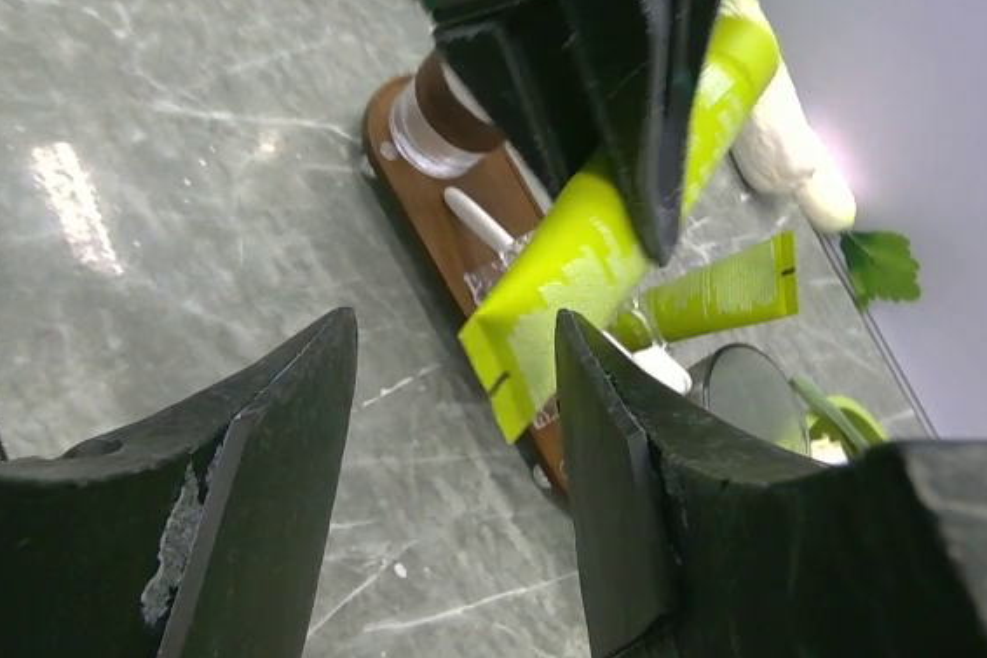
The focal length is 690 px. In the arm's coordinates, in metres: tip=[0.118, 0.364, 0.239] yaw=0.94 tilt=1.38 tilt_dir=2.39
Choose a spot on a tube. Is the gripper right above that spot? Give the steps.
Tube: pixel (745, 288)
Going straight down, the gripper lands at: (220, 467)
Gap right in the picture ≈ 0.210 m
Gap up in the picture ≈ 0.084 m
Picture right, in the arm's axes = (cos(yaw), sin(yaw)) = (cos(0.94), sin(0.94)) = (0.590, 0.808)
Picture up, in the arm's axes = (-sin(yaw), cos(yaw)) = (-0.808, 0.590)
Move = gap right × picture right + gap up × picture up = 0.210 × (0.590, 0.808) + 0.084 × (-0.808, 0.590) = (0.056, 0.219) m
New position = tip + move = (0.118, 0.364) + (0.056, 0.219) = (0.174, 0.583) m
Length of the move = √(0.056² + 0.219²) = 0.226 m
Lined up (within 0.02 m)? 0.226 ≥ 0.02, so no
